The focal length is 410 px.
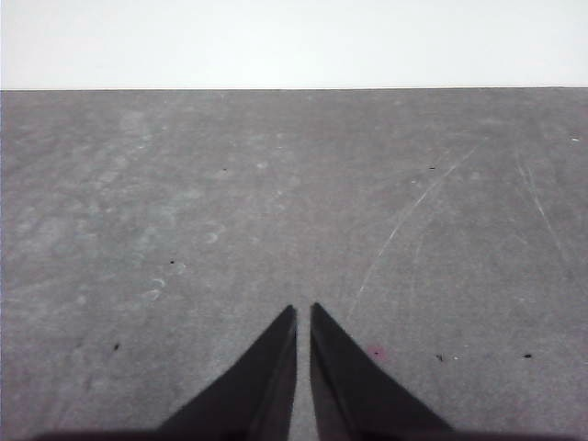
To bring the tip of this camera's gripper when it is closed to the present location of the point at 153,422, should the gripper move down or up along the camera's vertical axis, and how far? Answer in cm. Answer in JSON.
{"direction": "down", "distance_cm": 7.6}

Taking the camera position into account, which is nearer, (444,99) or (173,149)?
(173,149)

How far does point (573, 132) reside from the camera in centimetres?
54.0

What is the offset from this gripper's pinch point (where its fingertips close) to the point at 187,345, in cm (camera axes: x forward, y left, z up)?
(13.5, 7.2, -4.9)

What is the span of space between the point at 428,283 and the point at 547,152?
299mm

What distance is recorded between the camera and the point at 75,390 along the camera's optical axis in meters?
0.232

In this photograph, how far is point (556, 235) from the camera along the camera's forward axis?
0.353 metres

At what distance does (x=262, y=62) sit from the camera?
2.176 feet

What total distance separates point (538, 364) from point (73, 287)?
31.3 centimetres

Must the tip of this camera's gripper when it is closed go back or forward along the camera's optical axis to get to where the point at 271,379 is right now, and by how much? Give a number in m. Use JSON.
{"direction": "back", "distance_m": 0.042}

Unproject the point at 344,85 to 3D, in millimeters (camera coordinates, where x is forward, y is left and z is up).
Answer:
(683, -70, 220)

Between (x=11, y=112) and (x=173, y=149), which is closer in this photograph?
(x=173, y=149)

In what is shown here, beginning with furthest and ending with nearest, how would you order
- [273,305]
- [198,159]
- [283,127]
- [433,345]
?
[283,127], [198,159], [273,305], [433,345]

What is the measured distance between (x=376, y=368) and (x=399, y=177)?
37.1cm

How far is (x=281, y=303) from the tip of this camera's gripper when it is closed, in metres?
0.169

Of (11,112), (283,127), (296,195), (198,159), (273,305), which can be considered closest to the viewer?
(273,305)

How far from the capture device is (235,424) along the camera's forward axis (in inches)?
2.66

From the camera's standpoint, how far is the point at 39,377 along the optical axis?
0.239m

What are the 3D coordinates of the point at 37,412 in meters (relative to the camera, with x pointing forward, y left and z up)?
(0.221, 0.141, -0.103)

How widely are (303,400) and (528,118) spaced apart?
0.531m

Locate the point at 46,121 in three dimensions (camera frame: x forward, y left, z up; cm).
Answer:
(57.1, 35.0, 13.4)

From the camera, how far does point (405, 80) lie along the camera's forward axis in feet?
2.221

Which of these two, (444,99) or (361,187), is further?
(444,99)

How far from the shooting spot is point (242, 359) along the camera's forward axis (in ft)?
0.294

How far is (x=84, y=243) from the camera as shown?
34.4 centimetres

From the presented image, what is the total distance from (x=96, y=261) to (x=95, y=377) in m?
0.111

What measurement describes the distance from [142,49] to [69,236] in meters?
0.415
